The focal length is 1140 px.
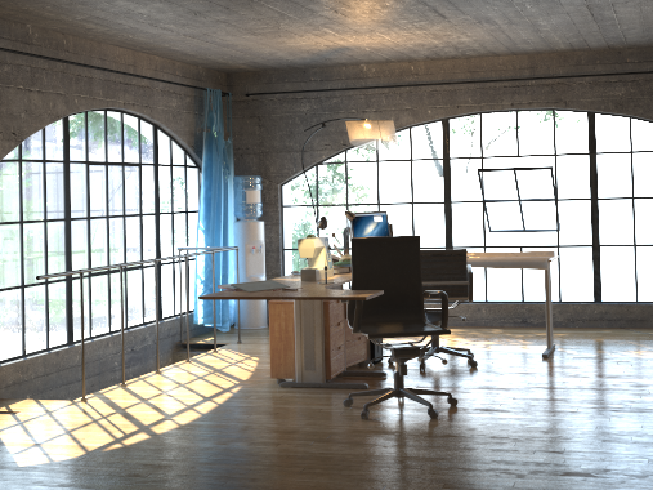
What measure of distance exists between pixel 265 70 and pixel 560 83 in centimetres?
288

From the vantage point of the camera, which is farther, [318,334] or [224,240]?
[224,240]

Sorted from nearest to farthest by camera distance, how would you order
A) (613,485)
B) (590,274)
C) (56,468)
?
(613,485) < (56,468) < (590,274)

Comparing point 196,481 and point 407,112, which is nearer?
point 196,481

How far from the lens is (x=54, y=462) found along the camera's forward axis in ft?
18.7

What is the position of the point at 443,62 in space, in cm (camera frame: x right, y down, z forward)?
(111, -173, 1068)

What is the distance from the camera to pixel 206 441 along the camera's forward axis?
6081 millimetres

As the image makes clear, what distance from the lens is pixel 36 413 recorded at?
700 cm

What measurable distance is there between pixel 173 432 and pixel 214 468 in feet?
2.97

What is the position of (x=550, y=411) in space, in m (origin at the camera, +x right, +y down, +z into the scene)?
(1.28, 0.95, 6.62)

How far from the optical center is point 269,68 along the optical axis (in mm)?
11063

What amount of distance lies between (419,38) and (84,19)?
2.80 meters

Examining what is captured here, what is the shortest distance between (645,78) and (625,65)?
22 cm

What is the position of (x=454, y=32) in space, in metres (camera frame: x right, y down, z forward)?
(1.00, -1.67, 8.84)

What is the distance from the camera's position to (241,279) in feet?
36.2

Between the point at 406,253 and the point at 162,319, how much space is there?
3631 millimetres

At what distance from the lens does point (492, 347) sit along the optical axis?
9.31m

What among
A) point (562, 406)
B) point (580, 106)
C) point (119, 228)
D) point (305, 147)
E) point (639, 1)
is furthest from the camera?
point (119, 228)

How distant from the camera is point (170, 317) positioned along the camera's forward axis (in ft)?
33.4

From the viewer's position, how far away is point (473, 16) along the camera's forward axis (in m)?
8.00

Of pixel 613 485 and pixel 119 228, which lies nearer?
pixel 613 485

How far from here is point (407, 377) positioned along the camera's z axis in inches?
314

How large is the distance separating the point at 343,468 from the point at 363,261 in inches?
70.9
